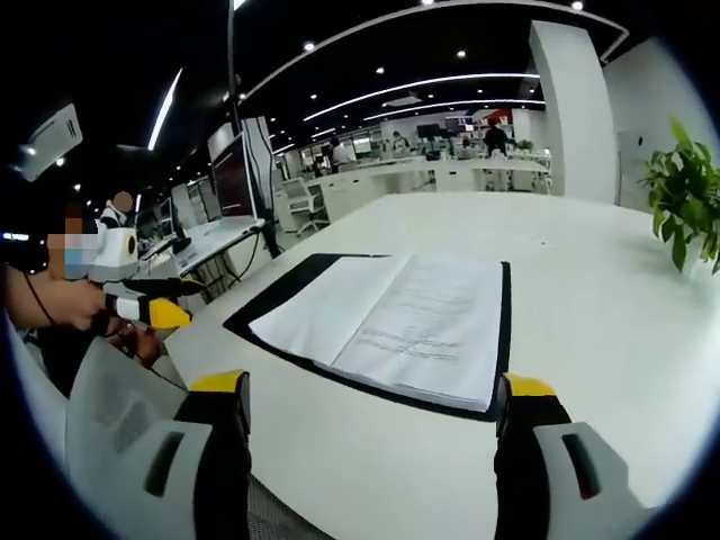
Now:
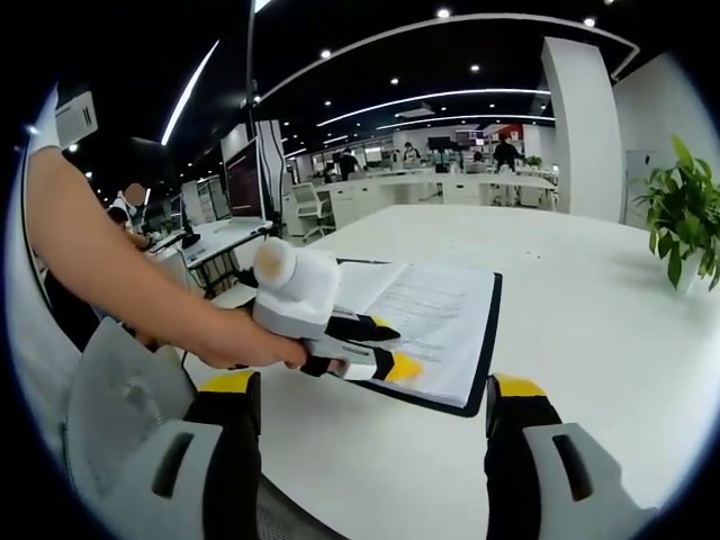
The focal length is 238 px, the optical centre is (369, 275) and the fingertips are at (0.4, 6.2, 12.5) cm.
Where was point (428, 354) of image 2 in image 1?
[443, 353]
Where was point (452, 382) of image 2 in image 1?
[471, 381]
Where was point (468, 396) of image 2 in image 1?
[490, 396]
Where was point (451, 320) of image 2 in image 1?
[465, 314]
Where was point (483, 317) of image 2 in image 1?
[496, 310]
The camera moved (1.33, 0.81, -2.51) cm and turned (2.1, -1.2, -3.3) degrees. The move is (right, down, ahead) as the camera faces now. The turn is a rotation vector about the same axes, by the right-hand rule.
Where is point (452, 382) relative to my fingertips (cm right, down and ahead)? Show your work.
Match in image 1: (471, 381)
Lens distortion: too large to triangulate
Depth by eye ≈ 22.3 cm
Right of the camera ≈ 8.8 cm
Down from the camera ≈ 11.4 cm
Offset = (right, down, depth) - fingertips = (8.8, 11.4, 22.3) - (0.4, 6.2, 12.5) = (8.4, 5.2, 9.8) cm
Between the fingers? no
